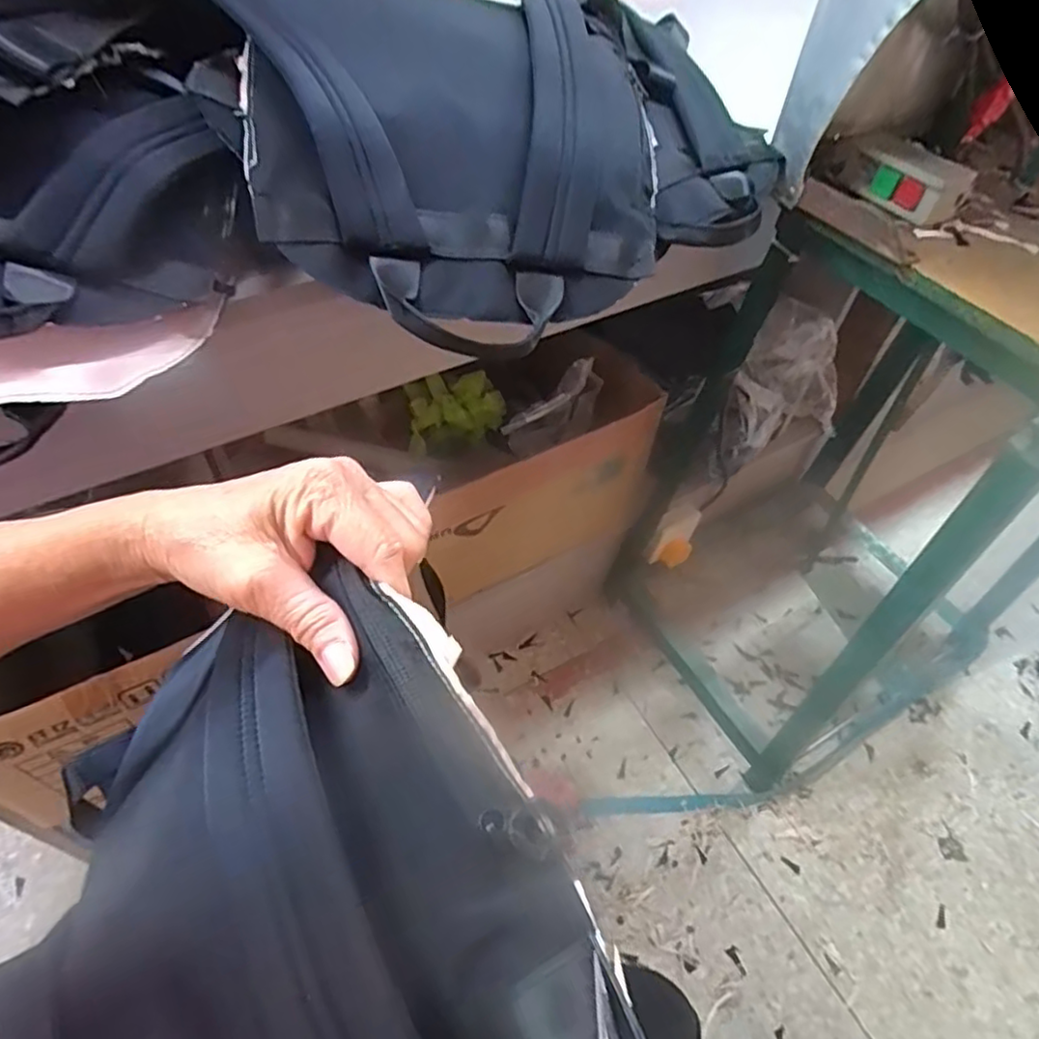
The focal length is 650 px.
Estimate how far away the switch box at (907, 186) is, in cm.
56.3
